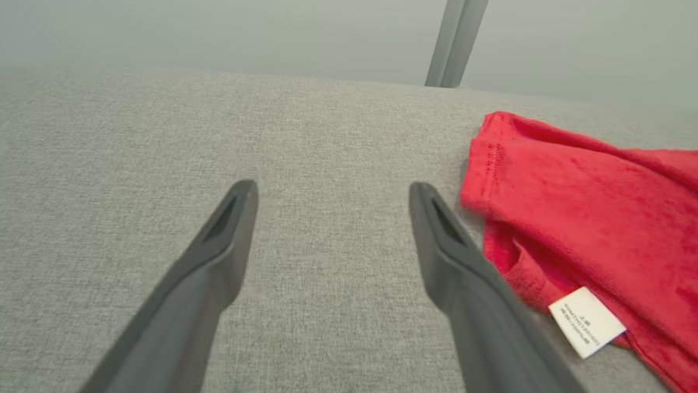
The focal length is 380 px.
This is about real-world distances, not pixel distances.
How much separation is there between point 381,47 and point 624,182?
1.733 ft

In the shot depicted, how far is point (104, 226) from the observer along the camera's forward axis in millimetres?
202

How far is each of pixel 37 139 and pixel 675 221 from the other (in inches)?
16.34

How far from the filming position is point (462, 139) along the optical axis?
0.325 m

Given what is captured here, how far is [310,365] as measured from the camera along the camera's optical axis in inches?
6.63

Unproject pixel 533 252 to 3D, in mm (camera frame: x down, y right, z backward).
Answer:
(31, 102, -221)

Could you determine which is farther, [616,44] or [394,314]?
[616,44]

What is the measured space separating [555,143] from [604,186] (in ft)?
0.218

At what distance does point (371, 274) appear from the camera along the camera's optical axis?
20.5 cm

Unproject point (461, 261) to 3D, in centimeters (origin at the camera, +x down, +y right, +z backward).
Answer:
(1.3, 2.3, -8.1)

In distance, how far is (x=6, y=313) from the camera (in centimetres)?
15.9

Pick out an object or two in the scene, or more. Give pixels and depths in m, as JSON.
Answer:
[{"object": "garment", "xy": [636, 216], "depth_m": 0.228}]

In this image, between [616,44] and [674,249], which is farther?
[616,44]

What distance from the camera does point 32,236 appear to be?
0.190 m

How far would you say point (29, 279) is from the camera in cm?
17.2

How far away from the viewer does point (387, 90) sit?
1.322 feet

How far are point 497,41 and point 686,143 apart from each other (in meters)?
0.398

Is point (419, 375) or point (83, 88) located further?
point (83, 88)
